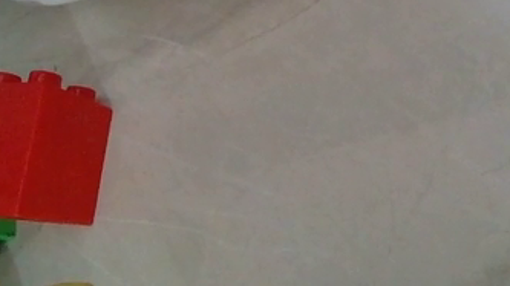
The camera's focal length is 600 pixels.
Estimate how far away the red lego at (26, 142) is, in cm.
17.4
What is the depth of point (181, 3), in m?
0.202
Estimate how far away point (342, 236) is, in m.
0.161
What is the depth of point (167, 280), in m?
0.174
